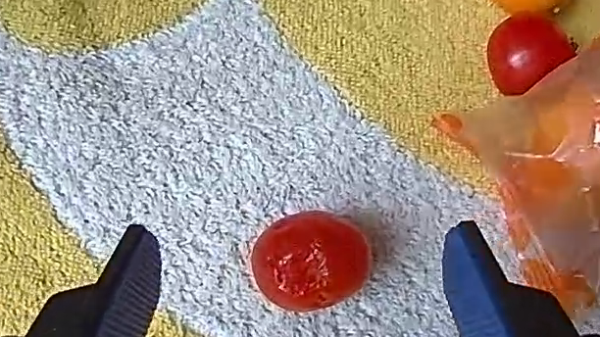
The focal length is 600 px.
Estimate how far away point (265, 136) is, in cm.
17.6
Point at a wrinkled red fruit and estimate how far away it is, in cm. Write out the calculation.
Position in the image: (310, 261)
Edge pixels: (251, 275), (372, 247)
Apparent span = √((372 − 251)² + (275 − 247)²) = 124 px
Physical span ≈ 3.1 cm
Depth = focal length × physical span ÷ apparent span = 600 × 3.1 ÷ 124 = 15.0 cm
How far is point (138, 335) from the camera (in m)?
0.097
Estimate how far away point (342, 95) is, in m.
0.186
